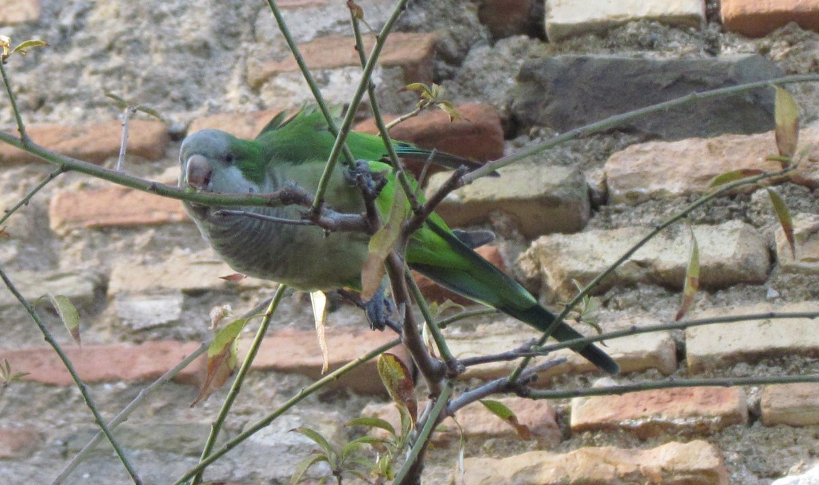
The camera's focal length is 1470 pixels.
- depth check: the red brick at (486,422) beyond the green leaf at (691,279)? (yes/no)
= yes
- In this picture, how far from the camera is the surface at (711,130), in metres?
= 1.017
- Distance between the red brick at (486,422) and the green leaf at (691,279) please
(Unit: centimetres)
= 20.4
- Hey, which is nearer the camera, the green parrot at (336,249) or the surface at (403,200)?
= surface at (403,200)
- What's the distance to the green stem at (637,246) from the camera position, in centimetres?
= 75.2
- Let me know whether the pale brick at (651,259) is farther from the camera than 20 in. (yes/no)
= yes
